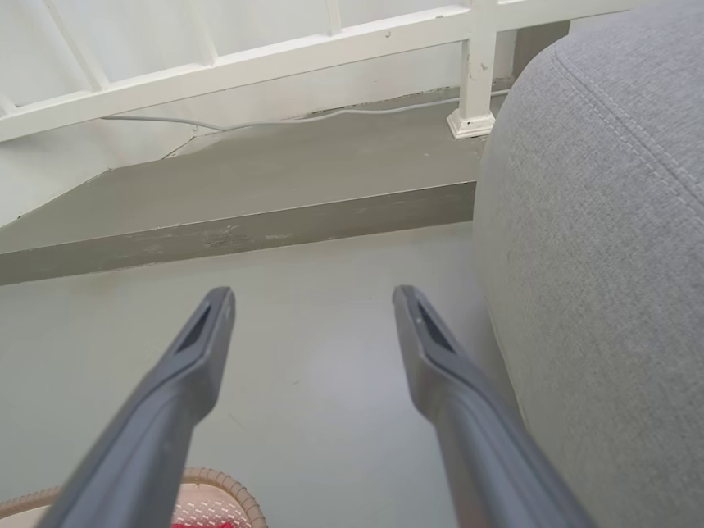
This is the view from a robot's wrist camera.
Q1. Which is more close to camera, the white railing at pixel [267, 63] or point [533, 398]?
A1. It's point [533, 398].

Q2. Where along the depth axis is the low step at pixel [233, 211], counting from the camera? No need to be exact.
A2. Approximately 62 cm.

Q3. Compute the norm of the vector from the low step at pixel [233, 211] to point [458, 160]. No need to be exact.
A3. About 35 cm.

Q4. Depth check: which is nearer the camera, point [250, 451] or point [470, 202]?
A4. Point [250, 451] is nearer the lens.

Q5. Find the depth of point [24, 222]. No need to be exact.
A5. 70 cm.

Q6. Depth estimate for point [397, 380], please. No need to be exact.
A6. It's about 47 cm away.

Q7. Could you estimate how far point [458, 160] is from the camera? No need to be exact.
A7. It's about 62 cm away.

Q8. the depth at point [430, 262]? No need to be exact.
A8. I'd estimate 58 cm.

